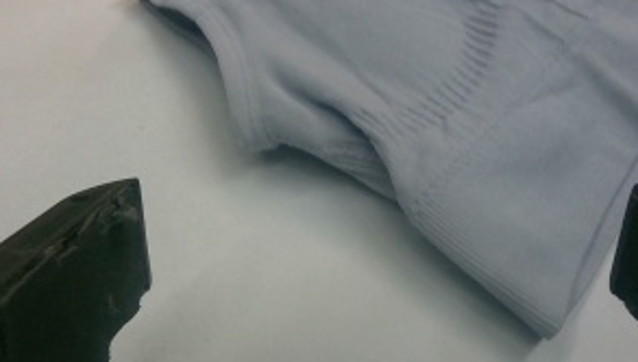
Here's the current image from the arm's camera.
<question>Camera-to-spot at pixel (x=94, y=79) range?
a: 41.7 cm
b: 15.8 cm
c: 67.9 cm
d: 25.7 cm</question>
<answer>d: 25.7 cm</answer>
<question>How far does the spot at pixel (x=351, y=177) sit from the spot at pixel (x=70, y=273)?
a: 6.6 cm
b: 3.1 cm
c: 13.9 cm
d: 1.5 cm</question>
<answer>c: 13.9 cm</answer>
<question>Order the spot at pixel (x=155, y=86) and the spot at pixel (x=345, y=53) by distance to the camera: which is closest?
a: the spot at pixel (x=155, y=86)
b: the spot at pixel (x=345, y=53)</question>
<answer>b: the spot at pixel (x=345, y=53)</answer>
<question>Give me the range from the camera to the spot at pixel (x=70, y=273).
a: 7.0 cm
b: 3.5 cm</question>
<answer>a: 7.0 cm</answer>
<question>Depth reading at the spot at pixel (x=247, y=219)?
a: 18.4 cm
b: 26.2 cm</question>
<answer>a: 18.4 cm</answer>
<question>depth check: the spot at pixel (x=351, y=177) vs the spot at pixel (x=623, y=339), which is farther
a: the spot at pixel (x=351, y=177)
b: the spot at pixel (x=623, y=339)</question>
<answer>a: the spot at pixel (x=351, y=177)</answer>
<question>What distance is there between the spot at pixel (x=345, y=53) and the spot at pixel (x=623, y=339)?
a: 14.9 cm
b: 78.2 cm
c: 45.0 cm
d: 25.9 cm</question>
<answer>a: 14.9 cm</answer>
